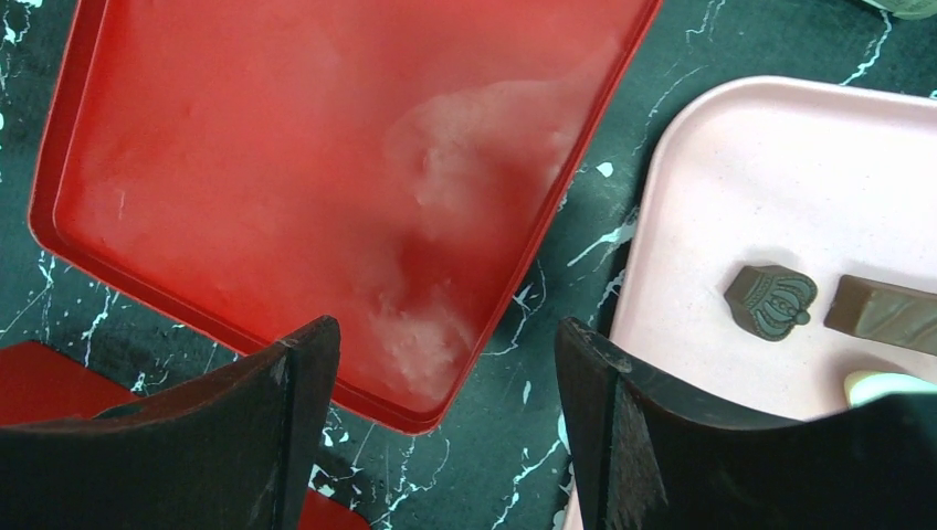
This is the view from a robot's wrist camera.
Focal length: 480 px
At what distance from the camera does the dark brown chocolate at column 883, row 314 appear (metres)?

0.160

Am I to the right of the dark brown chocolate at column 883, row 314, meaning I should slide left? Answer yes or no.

No

